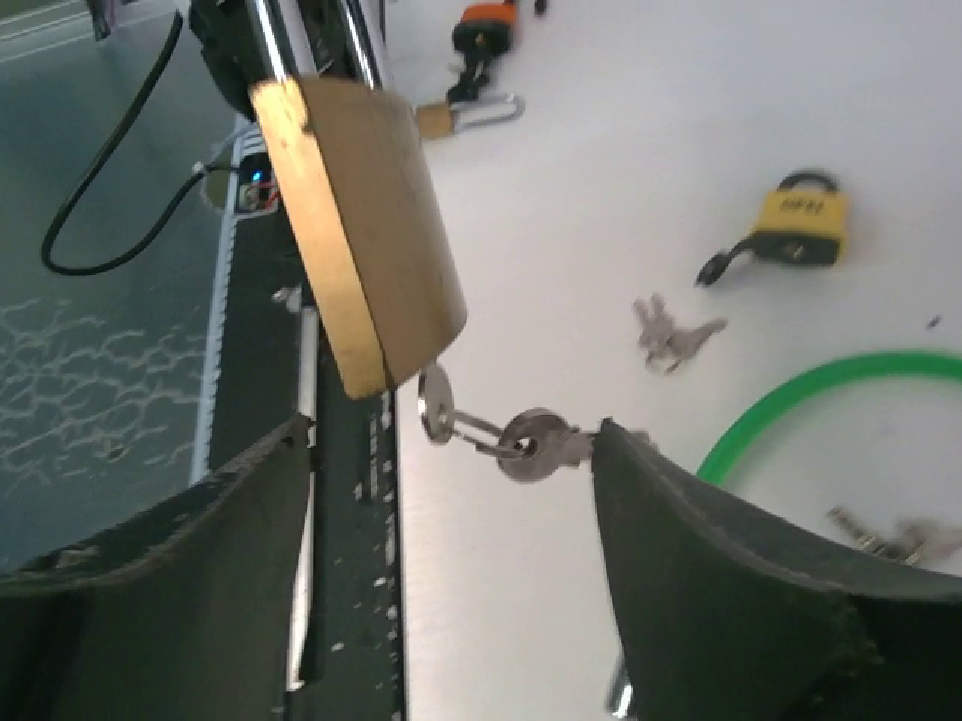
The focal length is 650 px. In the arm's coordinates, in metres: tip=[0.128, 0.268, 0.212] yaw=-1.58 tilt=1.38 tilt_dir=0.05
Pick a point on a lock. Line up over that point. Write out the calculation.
Lock: at (798, 236)
Where the gripper would land: (453, 433)
Offset right in the image ~ 0.147 m
Offset up in the image ~ 0.173 m
Image right, in the arm's axes = (cos(yaw), sin(yaw)) = (cos(-1.58), sin(-1.58)) = (-0.009, -1.000)
Image up, in the arm's axes = (-sin(yaw), cos(yaw)) = (1.000, -0.009)
Move = offset right * image right + offset up * image up = 0.147 * (-0.009, -1.000) + 0.173 * (1.000, -0.009) = (0.172, -0.149) m
Target = tip + move = (0.128, 0.268) + (0.172, -0.149) = (0.300, 0.119) m
Length of the move = sqrt(0.172**2 + (-0.149)**2) = 0.228 m
Already lined up (within 0.02 m)? 0.228 >= 0.02, so no
